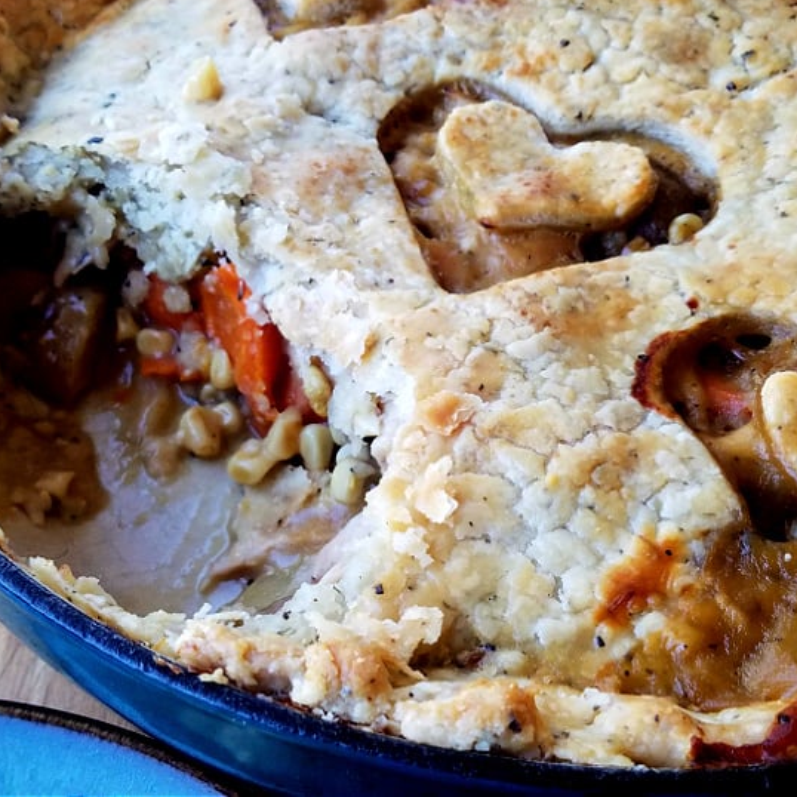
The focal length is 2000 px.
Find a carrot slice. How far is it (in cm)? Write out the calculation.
Position in the image: (246, 344)
Edges: (214, 267), (276, 417)
Apparent size = √((276 − 214)² + (417 − 267)²) = 162 px
Actual size ≈ 3.1 cm
Depth = focal length × actual size / apparent size = 2000 × 3.1 / 162 = 38.3 cm
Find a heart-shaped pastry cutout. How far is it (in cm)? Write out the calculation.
Position in the image: (539, 172)
Edges: (437, 145), (649, 200)
Apparent size = √((649 − 437)² + (200 − 145)²) = 219 px
Actual size ≈ 3.9 cm
Depth = focal length × actual size / apparent size = 2000 × 3.9 / 219 = 35.6 cm
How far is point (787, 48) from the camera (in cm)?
37.9
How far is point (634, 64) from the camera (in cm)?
37.7
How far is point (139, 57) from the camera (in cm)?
38.8
